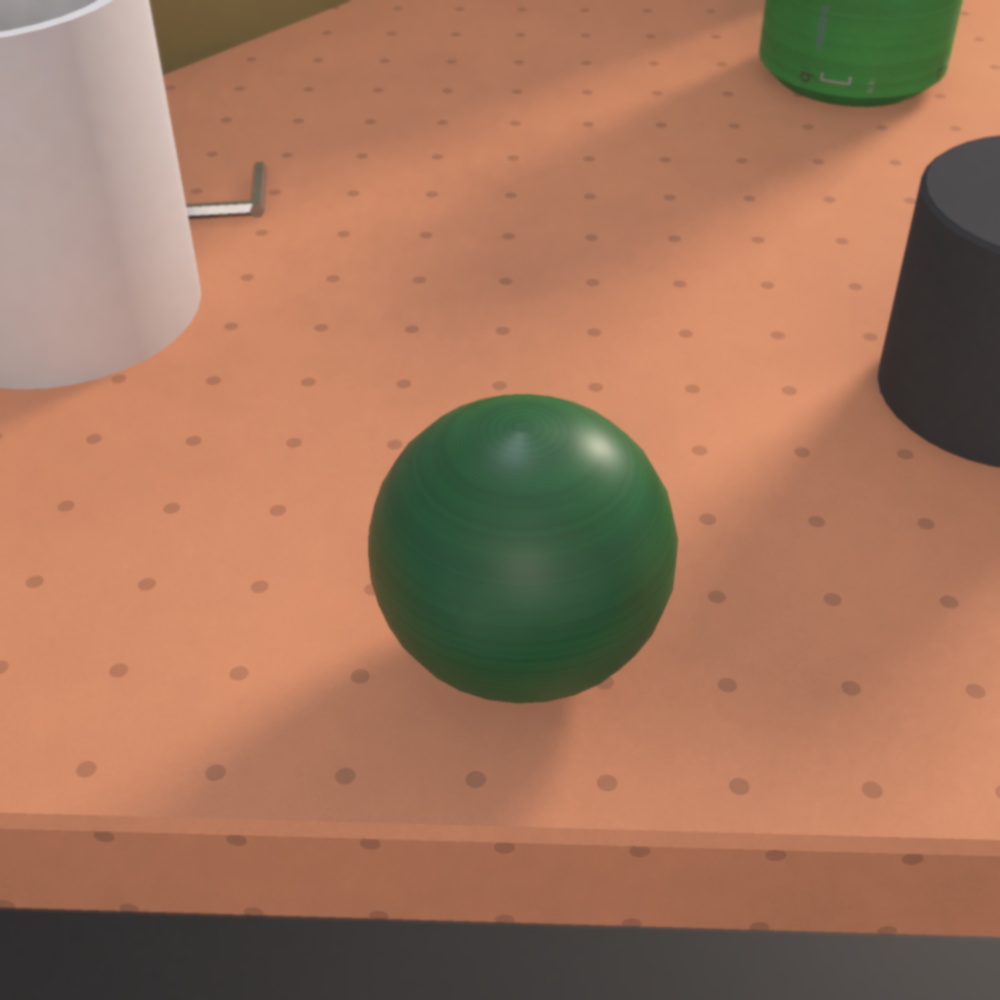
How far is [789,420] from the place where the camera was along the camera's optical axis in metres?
0.320

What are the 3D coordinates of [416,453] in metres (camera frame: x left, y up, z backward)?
(0.015, 0.008, -0.234)

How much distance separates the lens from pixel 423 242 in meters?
0.382

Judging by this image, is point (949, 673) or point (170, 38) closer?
point (949, 673)

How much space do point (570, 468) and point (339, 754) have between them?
0.071 m

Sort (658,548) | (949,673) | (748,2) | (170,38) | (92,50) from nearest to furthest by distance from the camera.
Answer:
(658,548) → (949,673) → (92,50) → (170,38) → (748,2)

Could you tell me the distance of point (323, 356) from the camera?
34.1 centimetres

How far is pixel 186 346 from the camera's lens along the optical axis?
1.130 ft

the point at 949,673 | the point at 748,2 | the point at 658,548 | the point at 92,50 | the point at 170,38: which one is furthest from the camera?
the point at 748,2

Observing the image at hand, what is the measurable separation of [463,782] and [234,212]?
21.3 centimetres

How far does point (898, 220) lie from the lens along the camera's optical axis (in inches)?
15.36

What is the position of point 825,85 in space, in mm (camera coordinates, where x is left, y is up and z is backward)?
(-106, 135, -438)

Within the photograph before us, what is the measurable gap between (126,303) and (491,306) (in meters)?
0.094

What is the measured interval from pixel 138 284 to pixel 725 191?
0.585 ft

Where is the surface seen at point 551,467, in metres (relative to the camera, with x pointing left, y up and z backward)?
(-0.009, 0.005, -0.223)

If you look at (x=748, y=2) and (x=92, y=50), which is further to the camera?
(x=748, y=2)

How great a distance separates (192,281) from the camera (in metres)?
0.351

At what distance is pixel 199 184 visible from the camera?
0.408 metres

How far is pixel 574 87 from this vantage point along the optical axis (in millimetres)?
458

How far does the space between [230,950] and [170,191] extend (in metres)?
0.892

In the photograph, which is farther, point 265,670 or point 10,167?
point 10,167

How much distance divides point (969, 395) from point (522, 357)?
4.26 inches

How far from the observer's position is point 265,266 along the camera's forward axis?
37.3 centimetres
